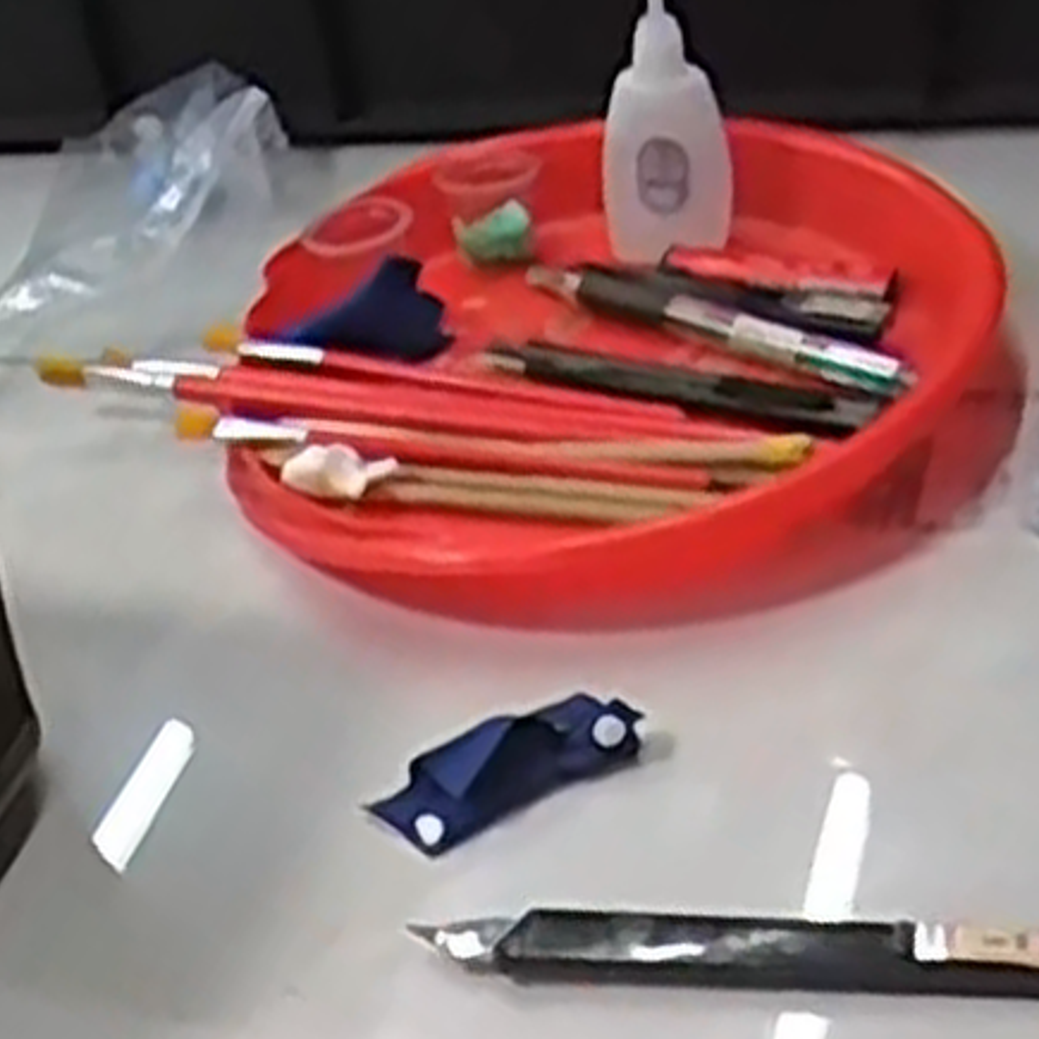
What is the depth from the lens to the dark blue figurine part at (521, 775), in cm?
45.5
